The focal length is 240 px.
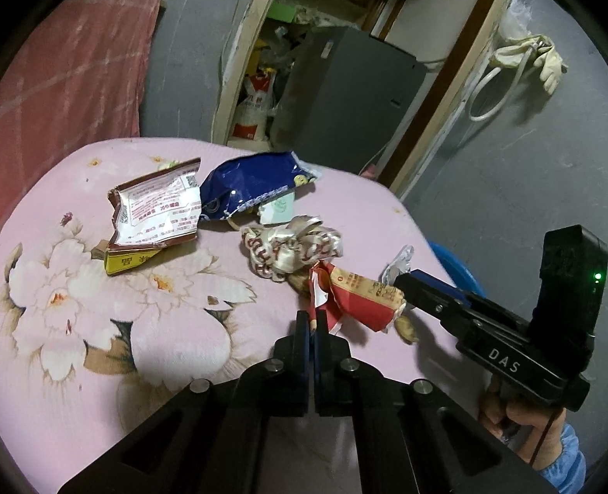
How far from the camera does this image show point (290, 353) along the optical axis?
88 mm

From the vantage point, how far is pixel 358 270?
0.597ft

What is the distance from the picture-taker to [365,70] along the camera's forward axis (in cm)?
81.4

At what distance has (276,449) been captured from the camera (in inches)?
2.91

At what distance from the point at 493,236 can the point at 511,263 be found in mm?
116

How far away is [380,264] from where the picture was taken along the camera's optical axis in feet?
0.642

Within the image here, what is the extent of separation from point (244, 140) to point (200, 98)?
3.199 ft

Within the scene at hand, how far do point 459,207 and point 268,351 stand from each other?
3.006ft

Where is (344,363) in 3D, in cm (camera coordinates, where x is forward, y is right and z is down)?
(7.8, 1.5, 4.2)

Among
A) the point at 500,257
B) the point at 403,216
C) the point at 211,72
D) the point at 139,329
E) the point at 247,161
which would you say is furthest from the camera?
the point at 500,257

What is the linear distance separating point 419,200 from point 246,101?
3.844 feet

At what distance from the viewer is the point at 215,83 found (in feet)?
1.566

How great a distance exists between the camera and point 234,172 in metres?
0.170

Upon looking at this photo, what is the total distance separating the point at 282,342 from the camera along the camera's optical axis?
0.323 feet

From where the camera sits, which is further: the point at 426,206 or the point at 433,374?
the point at 426,206

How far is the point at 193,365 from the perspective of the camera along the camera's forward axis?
0.294 feet

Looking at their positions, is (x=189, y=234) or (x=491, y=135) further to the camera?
(x=491, y=135)

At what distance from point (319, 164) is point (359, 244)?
105.3 cm

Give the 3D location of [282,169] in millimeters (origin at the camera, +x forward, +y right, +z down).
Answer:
(202, -19, -68)

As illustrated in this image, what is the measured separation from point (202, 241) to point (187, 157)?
0.384ft

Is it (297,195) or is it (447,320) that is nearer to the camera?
(447,320)

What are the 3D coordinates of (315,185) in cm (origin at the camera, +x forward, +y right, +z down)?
(25.5, 1.3, -6.8)

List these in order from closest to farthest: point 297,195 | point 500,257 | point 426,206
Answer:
point 297,195 → point 500,257 → point 426,206
